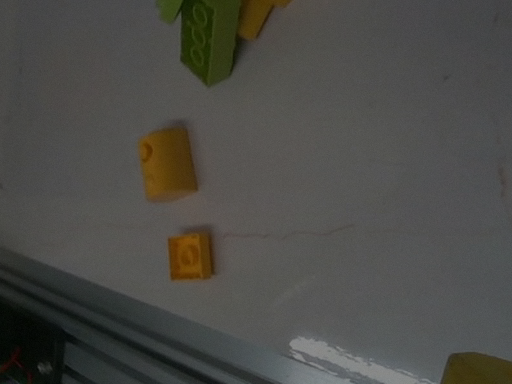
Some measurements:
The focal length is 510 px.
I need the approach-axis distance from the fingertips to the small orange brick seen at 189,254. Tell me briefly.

22.6 cm ahead.

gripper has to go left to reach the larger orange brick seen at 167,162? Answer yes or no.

Yes.

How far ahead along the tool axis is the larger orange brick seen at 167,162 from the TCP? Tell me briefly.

25.1 cm or so.

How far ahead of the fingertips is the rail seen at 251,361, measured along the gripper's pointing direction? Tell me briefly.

About 17.5 cm along the axis.

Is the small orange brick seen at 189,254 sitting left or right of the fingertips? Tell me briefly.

Left, no doubt.

